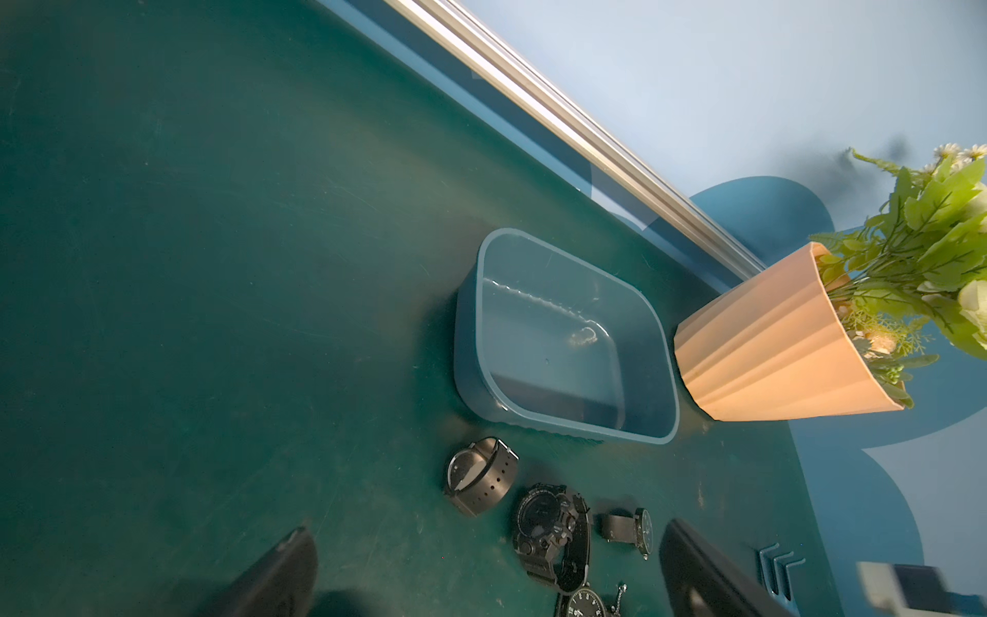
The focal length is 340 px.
Query: how far left-right is the blue-grey storage box @ column 563, row 365 relative to the hand
Result: 0.078 m right to line up with the blue-grey storage box @ column 563, row 365.
Query: Estimate how far the peach flowerpot @ column 769, row 358 sits to the left or right of the gripper tips.
Result: It's 0.319 m right.
Query: Is the black watch @ column 553, row 510 right of the gripper or left of it?
Result: The answer is right.
Query: From the fingertips, how far forward (along the gripper axis) is the peach flowerpot @ column 769, row 358?
Result: Close to 0.269 m.
